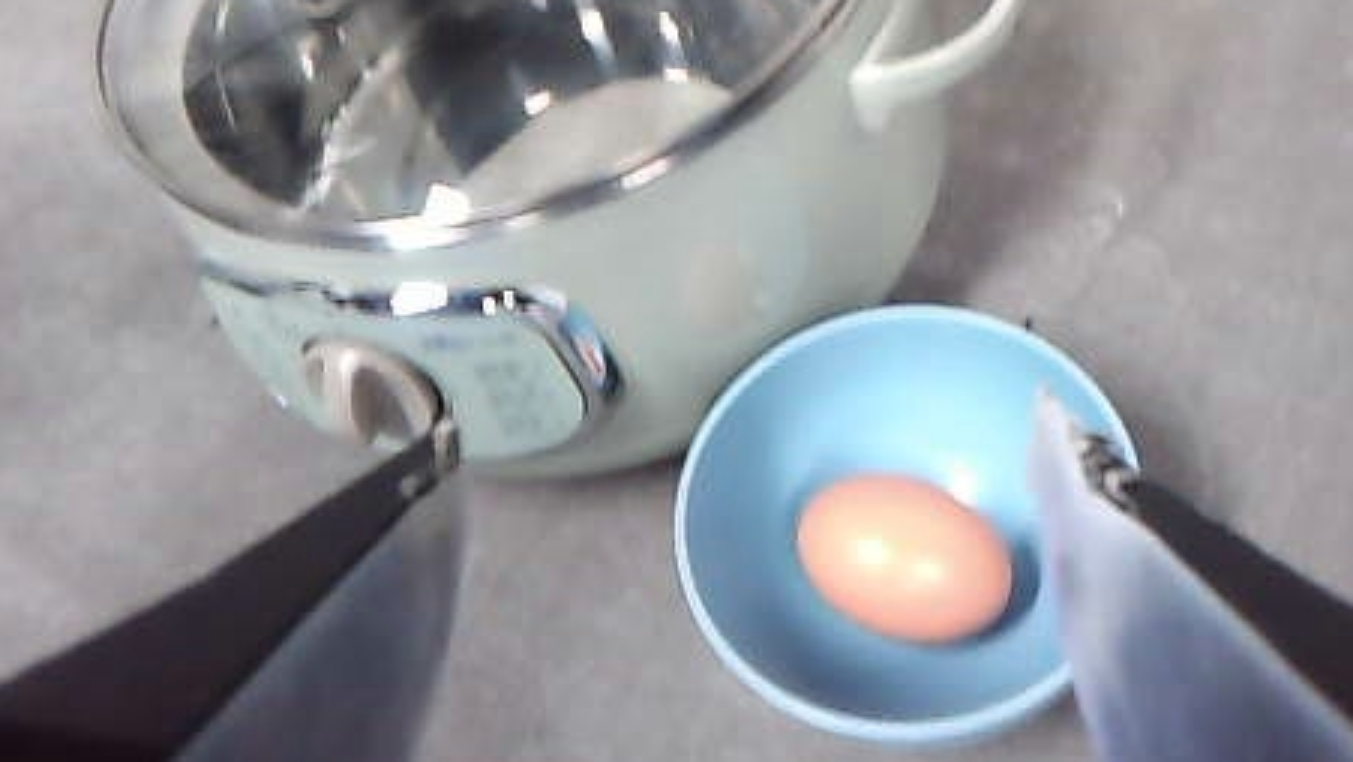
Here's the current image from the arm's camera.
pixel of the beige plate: beige plate not found
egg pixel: (904, 559)
